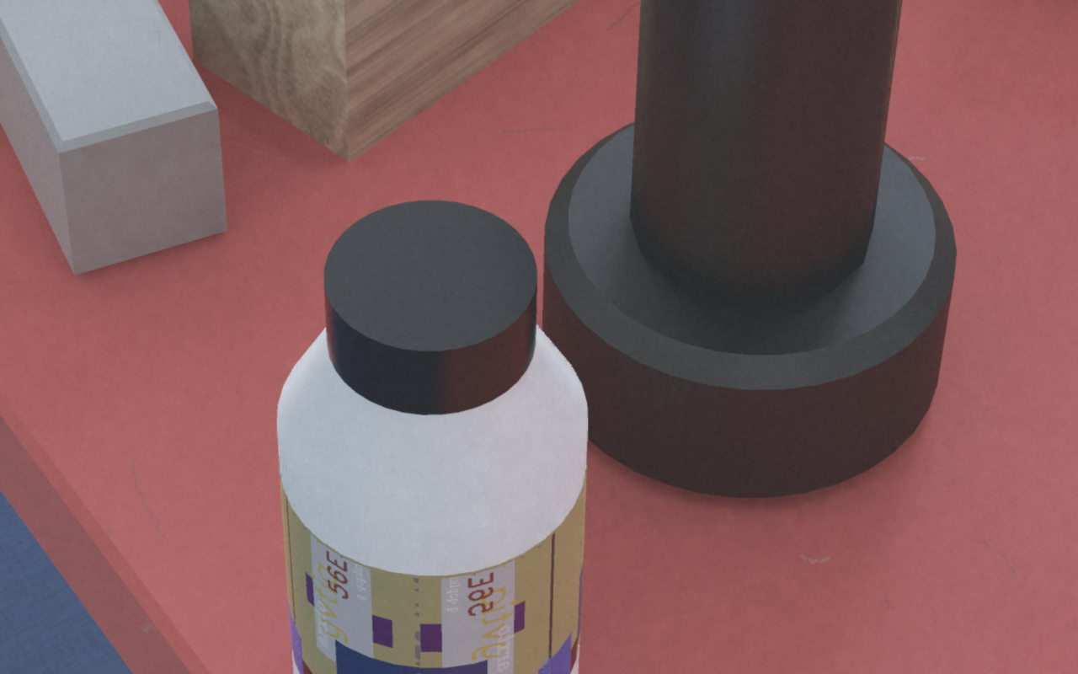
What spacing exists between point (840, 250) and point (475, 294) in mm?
100

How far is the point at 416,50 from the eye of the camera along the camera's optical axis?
59.0 centimetres

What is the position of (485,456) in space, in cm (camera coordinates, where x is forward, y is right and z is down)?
(44.1, -0.8, 1.7)

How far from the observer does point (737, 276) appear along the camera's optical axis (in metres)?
0.513

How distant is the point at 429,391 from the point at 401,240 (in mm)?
23

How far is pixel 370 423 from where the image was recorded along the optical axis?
0.440 m

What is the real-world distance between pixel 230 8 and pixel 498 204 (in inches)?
2.51

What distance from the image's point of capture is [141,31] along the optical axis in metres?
0.567

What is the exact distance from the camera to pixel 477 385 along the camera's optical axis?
43.4cm

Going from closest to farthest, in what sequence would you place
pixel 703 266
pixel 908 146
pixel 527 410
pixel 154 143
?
pixel 527 410
pixel 703 266
pixel 154 143
pixel 908 146

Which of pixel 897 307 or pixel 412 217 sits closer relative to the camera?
pixel 412 217

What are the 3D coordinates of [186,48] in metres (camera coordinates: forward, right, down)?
(0.614, -0.069, -0.057)

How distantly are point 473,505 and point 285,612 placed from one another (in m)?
0.084

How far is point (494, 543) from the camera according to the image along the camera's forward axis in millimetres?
448

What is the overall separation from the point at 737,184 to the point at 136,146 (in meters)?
0.117

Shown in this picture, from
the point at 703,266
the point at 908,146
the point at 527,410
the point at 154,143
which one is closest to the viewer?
the point at 527,410

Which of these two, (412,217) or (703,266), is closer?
(412,217)

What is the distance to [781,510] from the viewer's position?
533mm

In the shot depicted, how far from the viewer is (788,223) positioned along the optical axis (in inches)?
19.84

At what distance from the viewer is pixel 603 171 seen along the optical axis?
54.0cm

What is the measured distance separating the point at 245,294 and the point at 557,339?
0.217ft

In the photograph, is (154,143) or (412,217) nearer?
(412,217)

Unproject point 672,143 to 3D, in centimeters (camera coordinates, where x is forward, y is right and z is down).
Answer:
(50.1, 2.1, -3.1)
